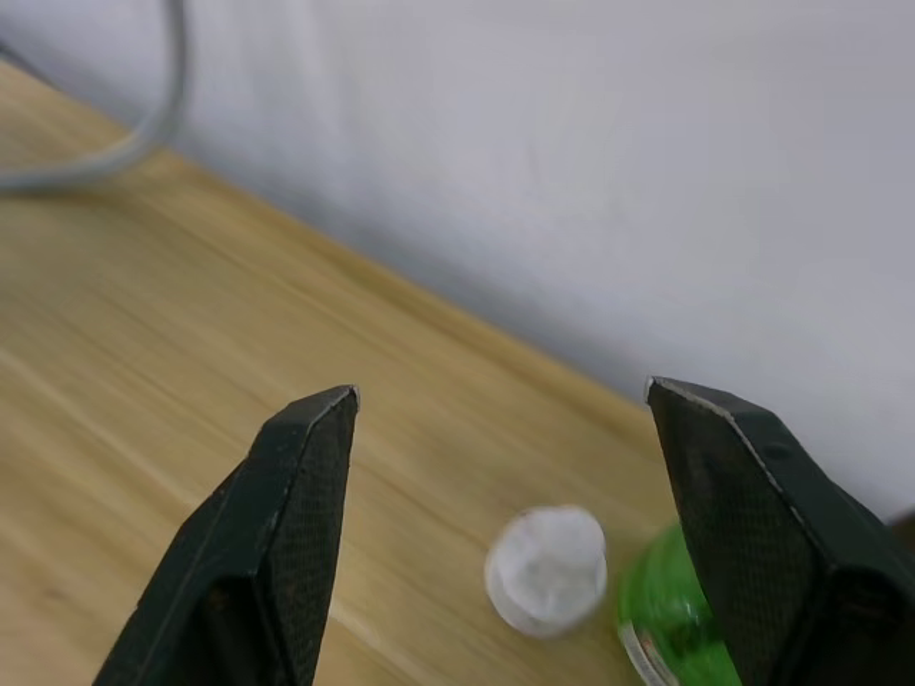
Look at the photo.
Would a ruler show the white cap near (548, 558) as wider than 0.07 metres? no
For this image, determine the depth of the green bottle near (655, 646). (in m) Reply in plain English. In this image, the depth of the green bottle near (655, 646) is roughly 0.133 metres.
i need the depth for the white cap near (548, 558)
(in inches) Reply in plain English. In this image, the depth of the white cap near (548, 558) is roughly 5.5 inches.
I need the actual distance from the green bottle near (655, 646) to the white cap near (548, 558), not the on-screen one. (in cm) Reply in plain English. In the real scene, the green bottle near (655, 646) and the white cap near (548, 558) are separated by 3.2 centimetres, point to point.
